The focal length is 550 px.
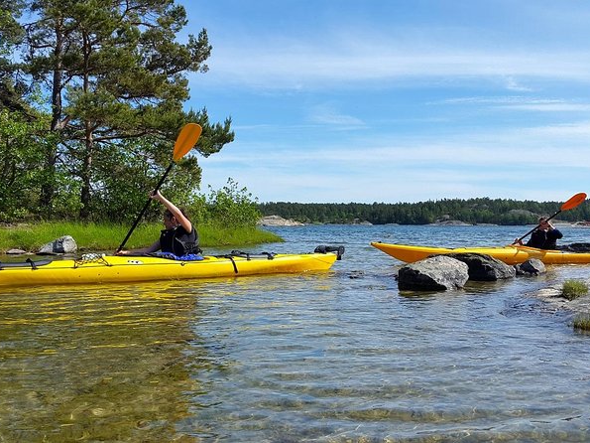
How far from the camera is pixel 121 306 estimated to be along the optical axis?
23.3 ft

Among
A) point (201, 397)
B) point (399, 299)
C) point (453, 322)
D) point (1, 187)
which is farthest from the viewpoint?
point (1, 187)

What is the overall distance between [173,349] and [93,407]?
1.53 meters

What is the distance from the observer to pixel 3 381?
3755 millimetres

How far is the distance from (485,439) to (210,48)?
22.1m

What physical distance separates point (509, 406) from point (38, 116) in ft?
76.0

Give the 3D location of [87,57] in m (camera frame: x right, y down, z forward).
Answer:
(-7.44, -5.89, 19.67)

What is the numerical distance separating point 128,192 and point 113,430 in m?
18.8

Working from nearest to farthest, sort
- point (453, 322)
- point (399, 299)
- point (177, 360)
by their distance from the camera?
point (177, 360) → point (453, 322) → point (399, 299)

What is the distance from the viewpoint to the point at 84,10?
17.6 meters

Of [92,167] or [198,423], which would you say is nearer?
[198,423]

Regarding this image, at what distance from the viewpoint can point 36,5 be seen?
67.3ft

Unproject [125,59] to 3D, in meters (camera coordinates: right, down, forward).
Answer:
(-5.87, -5.61, 18.99)

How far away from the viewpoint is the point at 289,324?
19.6ft

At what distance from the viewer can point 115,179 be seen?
21.2 m

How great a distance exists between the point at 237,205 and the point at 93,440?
2359cm

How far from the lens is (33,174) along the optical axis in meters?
19.4

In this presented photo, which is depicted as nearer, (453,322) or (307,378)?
(307,378)

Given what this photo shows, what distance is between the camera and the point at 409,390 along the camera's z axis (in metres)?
3.68

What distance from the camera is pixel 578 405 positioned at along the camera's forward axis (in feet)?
11.2

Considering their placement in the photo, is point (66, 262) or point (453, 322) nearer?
point (453, 322)

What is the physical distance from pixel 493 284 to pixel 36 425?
873cm

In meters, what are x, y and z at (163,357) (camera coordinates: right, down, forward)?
(-1.09, 1.12, 4.53)
